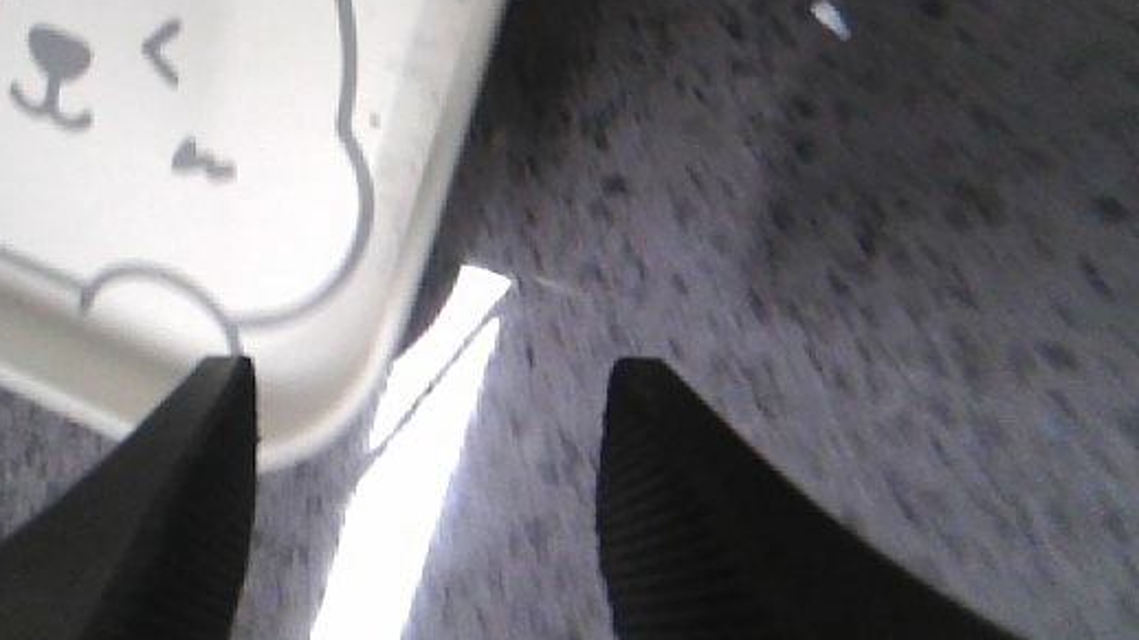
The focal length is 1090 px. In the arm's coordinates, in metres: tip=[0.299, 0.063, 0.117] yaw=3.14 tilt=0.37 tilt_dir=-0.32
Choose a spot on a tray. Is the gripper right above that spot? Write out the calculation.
Tray: at (115, 29)
Where the gripper would land: (536, 300)
Offset right in the picture: about -0.069 m
Offset up in the picture: about 0.036 m
Picture right, in the arm's axes = (cos(yaw), sin(yaw)) = (cos(3.14), sin(3.14)) = (-1.000, 0.002)
Picture up, in the arm's axes = (-sin(yaw), cos(yaw)) = (-0.002, -1.000)
Move = offset right * picture right + offset up * picture up = -0.069 * (-1.000, 0.002) + 0.036 * (-0.002, -1.000) = (0.069, -0.036) m
New position = tip + move = (0.299, 0.063) + (0.069, -0.036) = (0.368, 0.027) m
Length of the move = sqrt(0.069^2 + (-0.036)^2) = 0.078 m
Lined up (within 0.02 m)? 0.078 >= 0.02, so no
